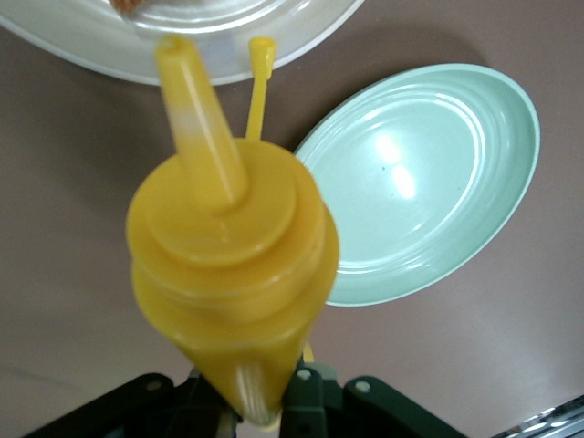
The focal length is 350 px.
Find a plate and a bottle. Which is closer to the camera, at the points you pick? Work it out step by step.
Plate: at (422, 163), depth ≈ 25.3 cm
Bottle: at (234, 242), depth ≈ 7.6 cm
Comparison: 7.6 < 25.3
Closer: bottle
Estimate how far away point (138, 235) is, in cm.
8.0
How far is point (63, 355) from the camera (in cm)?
28.5
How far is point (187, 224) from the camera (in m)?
0.077
